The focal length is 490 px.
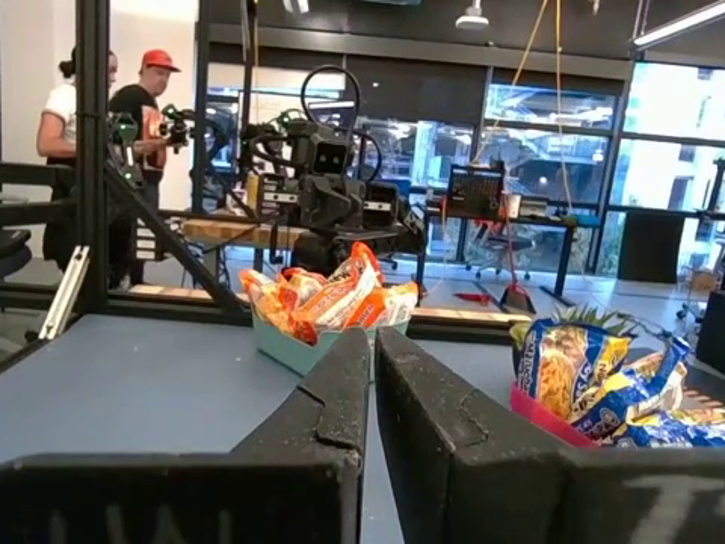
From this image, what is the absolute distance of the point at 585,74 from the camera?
4.334 metres

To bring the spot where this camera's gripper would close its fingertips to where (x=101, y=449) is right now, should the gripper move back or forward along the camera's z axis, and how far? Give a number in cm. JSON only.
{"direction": "forward", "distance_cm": 28.8}

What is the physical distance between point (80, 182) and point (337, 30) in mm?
3946

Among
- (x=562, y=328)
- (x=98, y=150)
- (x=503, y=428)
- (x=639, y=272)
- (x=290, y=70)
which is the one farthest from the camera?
(x=639, y=272)

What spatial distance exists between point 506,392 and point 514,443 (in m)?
0.585

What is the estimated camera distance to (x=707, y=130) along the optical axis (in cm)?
447.4

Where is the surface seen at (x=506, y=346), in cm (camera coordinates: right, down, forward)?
(22.3, 11.6, 78.4)

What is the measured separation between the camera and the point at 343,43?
4.163m

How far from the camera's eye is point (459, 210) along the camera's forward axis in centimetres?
420.3

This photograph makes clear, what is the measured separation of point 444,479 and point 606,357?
46.0 cm

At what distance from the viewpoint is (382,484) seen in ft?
1.334

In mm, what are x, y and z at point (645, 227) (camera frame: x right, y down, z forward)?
(2571, -406, 4634)

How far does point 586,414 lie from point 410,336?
15.42 inches

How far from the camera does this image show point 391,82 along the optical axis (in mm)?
4258

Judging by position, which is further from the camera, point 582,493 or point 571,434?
point 571,434

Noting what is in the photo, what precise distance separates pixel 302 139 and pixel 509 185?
4111 mm

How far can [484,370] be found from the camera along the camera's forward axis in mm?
671

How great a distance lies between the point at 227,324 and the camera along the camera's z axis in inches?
29.07

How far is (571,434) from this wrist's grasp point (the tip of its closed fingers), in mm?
372

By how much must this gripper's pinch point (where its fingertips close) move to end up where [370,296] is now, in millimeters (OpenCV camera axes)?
(4, 10, 453)

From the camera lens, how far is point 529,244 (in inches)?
181.16

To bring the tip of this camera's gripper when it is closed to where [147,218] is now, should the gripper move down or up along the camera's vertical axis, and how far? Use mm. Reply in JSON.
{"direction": "up", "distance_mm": 101}

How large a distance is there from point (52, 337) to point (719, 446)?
0.690 meters

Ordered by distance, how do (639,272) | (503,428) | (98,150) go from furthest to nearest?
(639,272) > (98,150) > (503,428)

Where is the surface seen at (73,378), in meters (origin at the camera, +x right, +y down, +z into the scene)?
(-0.309, 0.114, 0.510)

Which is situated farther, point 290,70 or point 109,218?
point 290,70

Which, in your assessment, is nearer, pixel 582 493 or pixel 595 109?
pixel 582 493
